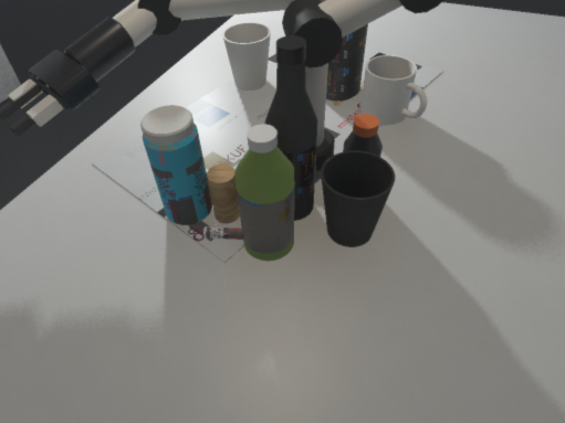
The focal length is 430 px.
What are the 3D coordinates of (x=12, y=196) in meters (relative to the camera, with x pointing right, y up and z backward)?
(-1.049, 0.061, -1.627)

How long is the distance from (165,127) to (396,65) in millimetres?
422

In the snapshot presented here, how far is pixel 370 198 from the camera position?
0.47 metres

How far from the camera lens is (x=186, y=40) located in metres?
2.49

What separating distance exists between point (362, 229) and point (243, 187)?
15.5cm

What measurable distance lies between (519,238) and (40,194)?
0.65 m

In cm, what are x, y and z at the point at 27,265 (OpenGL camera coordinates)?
(-32.3, -6.8, -53.2)

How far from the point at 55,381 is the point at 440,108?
68.2 centimetres

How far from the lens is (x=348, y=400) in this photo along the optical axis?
1.373 feet

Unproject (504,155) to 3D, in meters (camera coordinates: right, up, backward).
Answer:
(0.328, 0.084, -0.657)

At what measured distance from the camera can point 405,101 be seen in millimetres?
688

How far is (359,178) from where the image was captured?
541 mm

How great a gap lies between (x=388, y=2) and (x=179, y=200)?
0.33 m

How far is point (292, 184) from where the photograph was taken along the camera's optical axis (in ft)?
1.52

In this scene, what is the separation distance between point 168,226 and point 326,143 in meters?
0.25

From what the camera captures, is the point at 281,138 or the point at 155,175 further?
the point at 155,175

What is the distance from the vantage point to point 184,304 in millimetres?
491

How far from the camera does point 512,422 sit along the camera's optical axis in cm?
40.5

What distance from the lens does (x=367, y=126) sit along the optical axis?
515 millimetres
